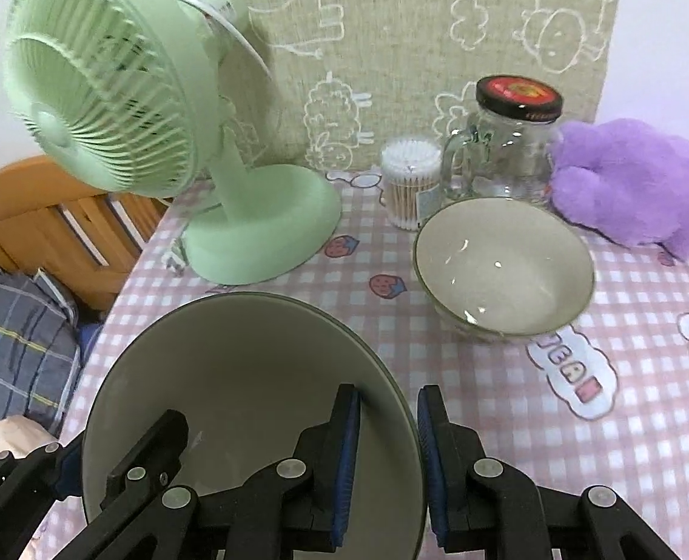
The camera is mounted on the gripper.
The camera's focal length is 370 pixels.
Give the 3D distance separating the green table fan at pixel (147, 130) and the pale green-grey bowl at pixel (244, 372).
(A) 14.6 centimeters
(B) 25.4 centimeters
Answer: A
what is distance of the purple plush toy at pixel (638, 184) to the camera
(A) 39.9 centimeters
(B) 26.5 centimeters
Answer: B
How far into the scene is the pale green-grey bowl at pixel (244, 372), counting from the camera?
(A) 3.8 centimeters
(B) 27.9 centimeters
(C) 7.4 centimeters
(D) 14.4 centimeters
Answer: D
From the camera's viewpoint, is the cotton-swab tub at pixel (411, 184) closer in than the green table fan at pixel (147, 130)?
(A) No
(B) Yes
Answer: A
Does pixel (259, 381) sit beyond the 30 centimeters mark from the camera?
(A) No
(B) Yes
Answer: A
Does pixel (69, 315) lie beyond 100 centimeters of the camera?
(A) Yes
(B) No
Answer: B
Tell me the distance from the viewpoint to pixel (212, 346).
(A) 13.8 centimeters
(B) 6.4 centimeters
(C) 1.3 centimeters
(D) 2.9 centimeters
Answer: A
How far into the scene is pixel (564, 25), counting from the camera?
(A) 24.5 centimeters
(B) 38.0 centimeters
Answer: A
